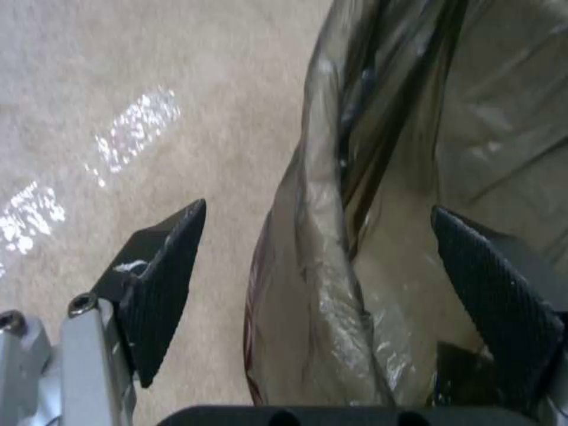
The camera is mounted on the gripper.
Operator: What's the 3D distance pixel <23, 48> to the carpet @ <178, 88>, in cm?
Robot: 16.2cm.
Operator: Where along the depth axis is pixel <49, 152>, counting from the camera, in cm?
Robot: 28.8cm.
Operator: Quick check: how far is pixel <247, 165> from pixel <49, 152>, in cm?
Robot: 20.0cm.
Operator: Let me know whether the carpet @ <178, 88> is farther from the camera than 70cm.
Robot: No.
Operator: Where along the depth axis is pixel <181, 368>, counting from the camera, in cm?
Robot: 25.6cm.
